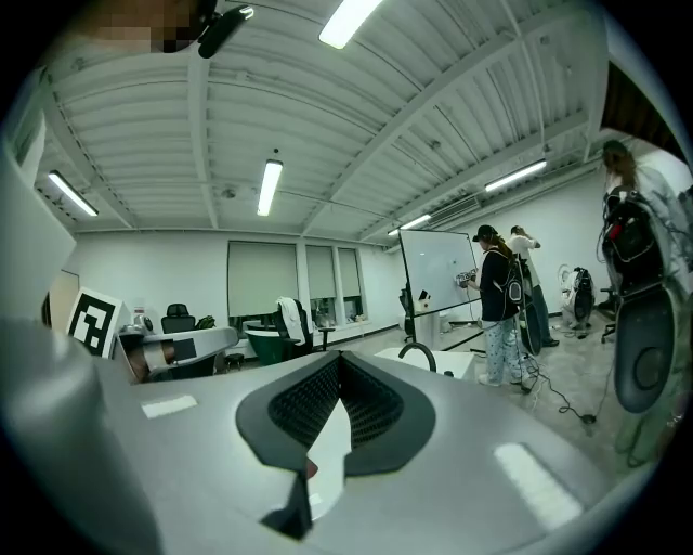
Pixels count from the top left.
**Question:** Checking: how far is the point at x=422, y=162 from the whiteboard seen at x=439, y=270?
**Answer:** About 5.5 ft

**Question:** Give me the depth of the point at x=308, y=141.
**Answer:** About 5.2 ft

**Question:** Any idea how far the point at x=277, y=247 is from the point at x=383, y=252?
**Answer:** About 10.8 ft

